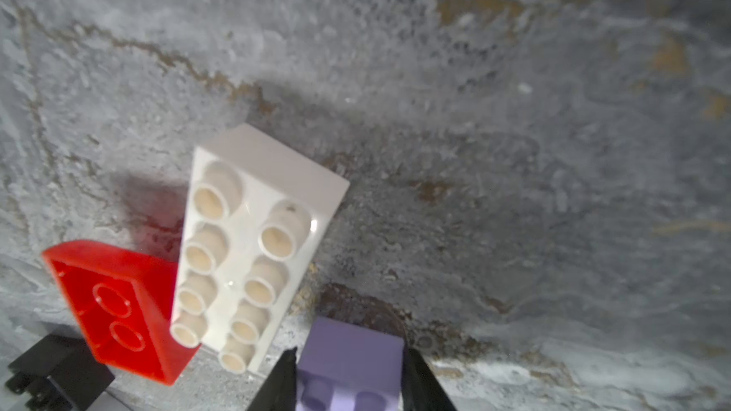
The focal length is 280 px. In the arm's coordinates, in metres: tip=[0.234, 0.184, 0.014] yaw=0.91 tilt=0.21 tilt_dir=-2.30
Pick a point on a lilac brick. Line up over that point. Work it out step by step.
Lilac brick: pixel (351, 358)
Going straight down, the gripper lands at: (354, 366)
Offset right in the picture ≈ 0.000 m
Offset up in the picture ≈ 0.009 m
Picture right, in the arm's axes = (cos(yaw), sin(yaw)) = (cos(0.91), sin(0.91)) = (0.614, 0.790)
Picture up, in the arm's axes = (-sin(yaw), cos(yaw)) = (-0.790, 0.614)
Move = offset right · picture right + offset up · picture up = 0.000 · (0.614, 0.790) + 0.009 · (-0.790, 0.614) = (-0.007, 0.006) m
Goal = tip + move = (0.234, 0.184) + (-0.007, 0.006) = (0.227, 0.190) m
Length of the move = √((-0.007)² + 0.006²) = 0.009 m
Lined up already (within 0.02 m)? 0.009 < 0.02, so yes
